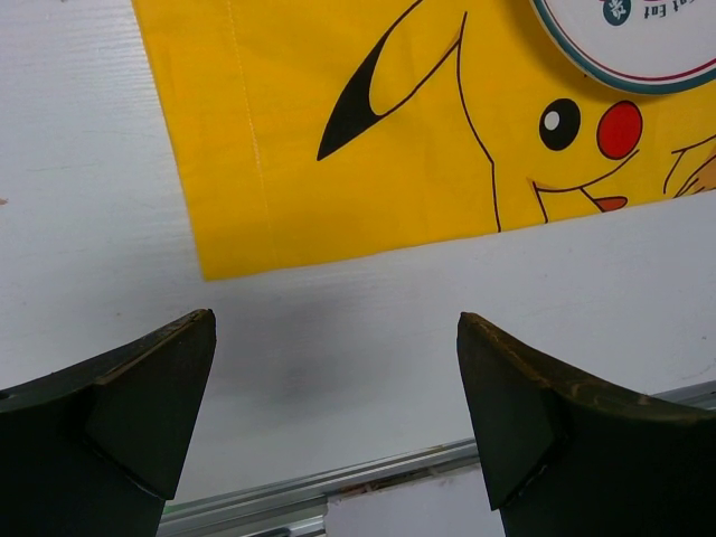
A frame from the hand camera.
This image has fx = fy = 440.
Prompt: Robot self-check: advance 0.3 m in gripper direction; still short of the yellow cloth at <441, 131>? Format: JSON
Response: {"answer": false}

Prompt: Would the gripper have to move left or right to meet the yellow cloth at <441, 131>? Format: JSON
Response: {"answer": "right"}

